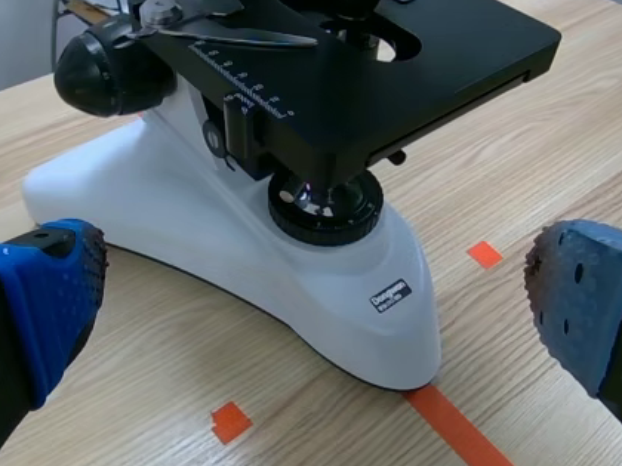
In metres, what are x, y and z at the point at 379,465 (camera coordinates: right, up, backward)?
(0.036, -0.122, -0.303)

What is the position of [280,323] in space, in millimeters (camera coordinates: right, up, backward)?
(-19, -56, -359)

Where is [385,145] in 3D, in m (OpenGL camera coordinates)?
(0.026, 0.031, -0.210)

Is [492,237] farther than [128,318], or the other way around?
[492,237]

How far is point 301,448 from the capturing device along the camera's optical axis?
306mm

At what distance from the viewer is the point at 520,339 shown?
36.4cm

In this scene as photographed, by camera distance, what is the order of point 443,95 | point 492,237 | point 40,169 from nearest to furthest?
point 443,95 → point 40,169 → point 492,237

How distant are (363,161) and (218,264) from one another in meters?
0.155

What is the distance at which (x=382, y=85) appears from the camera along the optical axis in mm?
221

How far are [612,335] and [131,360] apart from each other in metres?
0.289

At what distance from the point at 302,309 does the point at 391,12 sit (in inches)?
6.08

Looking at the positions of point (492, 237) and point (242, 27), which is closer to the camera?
point (242, 27)

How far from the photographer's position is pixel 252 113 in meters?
0.213

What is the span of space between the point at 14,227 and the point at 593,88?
20.41 inches

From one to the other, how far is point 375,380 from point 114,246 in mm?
197

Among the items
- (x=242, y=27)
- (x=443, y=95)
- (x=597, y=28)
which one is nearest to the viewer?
(x=443, y=95)

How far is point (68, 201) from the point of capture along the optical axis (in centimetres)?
36.2

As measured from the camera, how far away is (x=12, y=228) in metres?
0.397

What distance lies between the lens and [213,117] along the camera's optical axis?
11.22 inches

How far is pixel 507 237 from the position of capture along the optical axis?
0.423m

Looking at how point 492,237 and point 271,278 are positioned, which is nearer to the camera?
point 271,278

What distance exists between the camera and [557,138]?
50.8 cm

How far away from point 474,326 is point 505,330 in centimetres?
1.9
